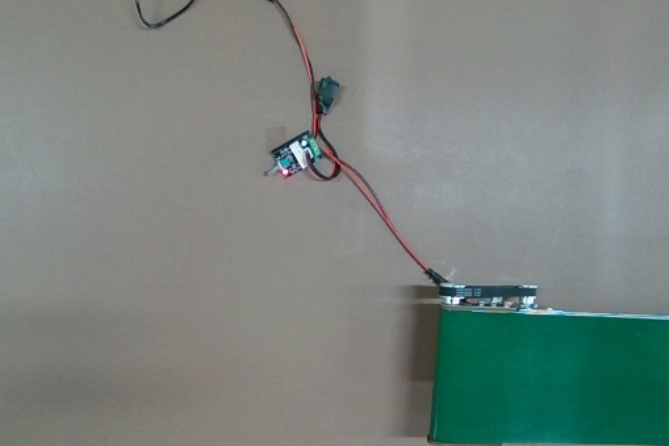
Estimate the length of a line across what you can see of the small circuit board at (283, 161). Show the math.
Real size ≈ 6.5 cm
Edges: (266, 172), (316, 143)
Size in the image = √((316 − 266)² + (172 − 143)²) = 58 px
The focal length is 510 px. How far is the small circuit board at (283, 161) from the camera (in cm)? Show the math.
Depth = focal length × real size / size in the image = 510 × 6.5 / 58 = 57.2 cm
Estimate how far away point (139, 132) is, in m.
0.571
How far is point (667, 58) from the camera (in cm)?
59.2
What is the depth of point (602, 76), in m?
0.591
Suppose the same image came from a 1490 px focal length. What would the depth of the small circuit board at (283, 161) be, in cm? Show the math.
Depth = focal length × real size / size in the image = 1490 × 6.5 / 58 = 167.0 cm
